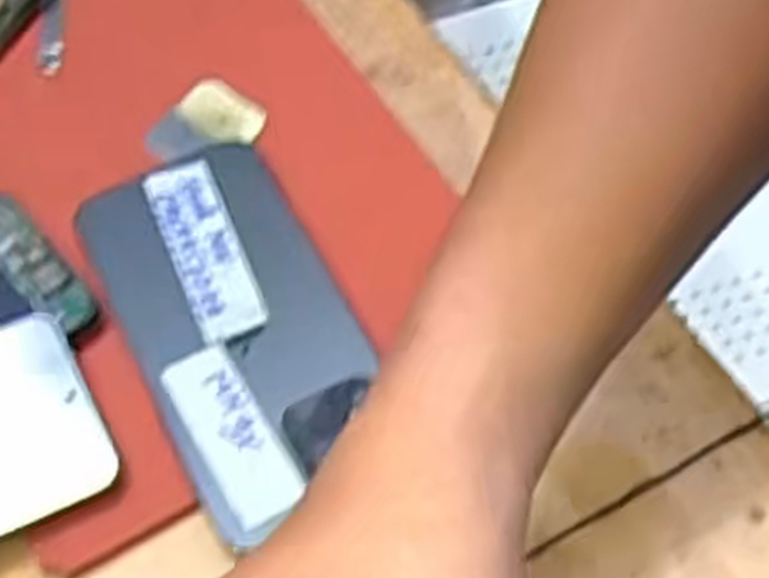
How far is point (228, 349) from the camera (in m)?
0.436
